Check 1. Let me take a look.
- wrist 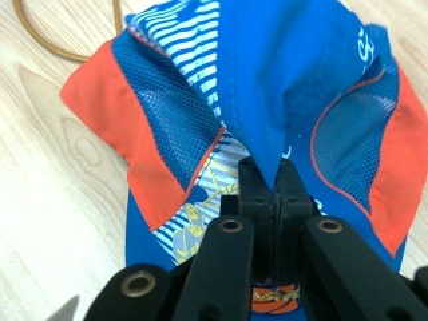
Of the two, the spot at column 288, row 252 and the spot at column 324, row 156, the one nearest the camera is the spot at column 288, row 252.
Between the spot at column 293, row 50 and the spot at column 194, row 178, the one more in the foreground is the spot at column 293, row 50.
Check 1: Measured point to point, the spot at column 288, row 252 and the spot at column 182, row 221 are 8 centimetres apart.
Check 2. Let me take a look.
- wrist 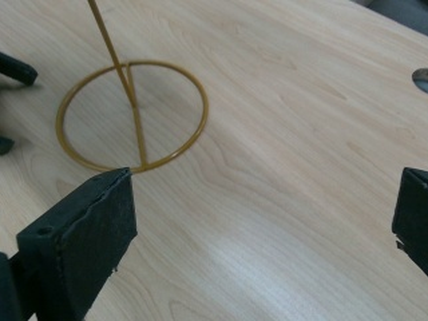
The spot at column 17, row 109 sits 33 centimetres from the camera.
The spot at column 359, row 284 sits 22 centimetres from the camera.
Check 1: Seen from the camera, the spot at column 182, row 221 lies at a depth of 15 centimetres.
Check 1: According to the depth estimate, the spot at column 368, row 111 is 15 centimetres from the camera.
